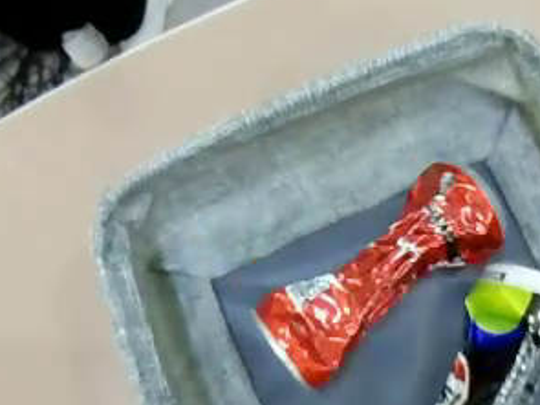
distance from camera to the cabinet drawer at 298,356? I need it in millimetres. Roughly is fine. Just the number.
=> not in the image
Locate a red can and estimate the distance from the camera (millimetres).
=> 383,301, 300 millimeters
